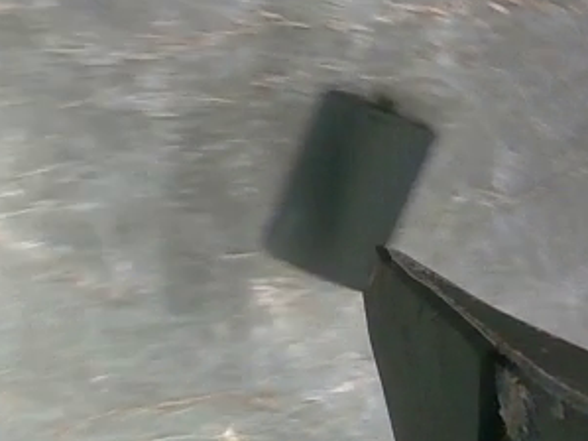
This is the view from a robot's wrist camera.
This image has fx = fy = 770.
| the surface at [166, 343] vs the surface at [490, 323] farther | the surface at [166, 343] |
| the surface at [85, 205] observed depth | 9.5 inches |
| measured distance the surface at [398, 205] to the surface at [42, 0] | 5.1 inches |
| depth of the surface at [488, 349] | 4.0 inches |
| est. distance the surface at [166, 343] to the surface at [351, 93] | 4.0 inches |
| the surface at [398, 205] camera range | 9.9 inches |
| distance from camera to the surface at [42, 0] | 9.1 inches |
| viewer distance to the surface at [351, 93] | 9.7 inches |
